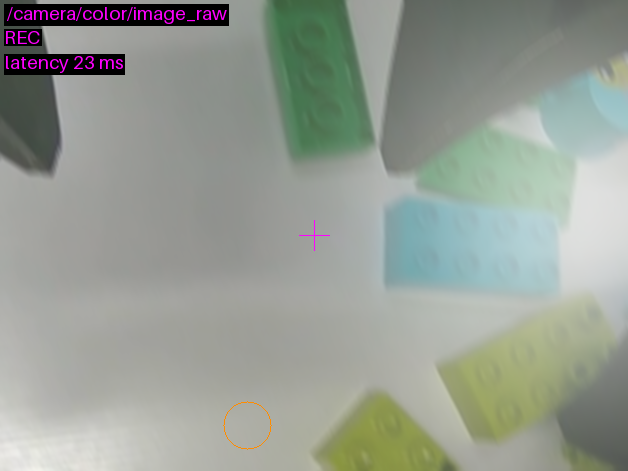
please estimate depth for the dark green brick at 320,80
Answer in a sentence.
The camera is 291 millimetres from the dark green brick at 320,80.
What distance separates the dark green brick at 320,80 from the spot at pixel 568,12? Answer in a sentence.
I'd say 218 millimetres.
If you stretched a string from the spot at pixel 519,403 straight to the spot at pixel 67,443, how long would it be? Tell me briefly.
Roughly 159 millimetres.
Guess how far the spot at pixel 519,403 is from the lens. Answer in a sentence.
I'd say 273 millimetres.
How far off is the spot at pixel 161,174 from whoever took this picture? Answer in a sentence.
It's about 272 millimetres away.
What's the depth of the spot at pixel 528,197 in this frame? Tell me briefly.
Approximately 305 millimetres.
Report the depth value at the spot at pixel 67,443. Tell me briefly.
241 millimetres, roughly.
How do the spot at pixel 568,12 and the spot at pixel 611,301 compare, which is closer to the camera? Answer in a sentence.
It looks like the spot at pixel 568,12 is nearer.
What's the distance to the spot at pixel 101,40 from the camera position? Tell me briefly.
277 millimetres.
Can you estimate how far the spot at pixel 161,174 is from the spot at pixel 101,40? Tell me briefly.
Just about 57 millimetres.
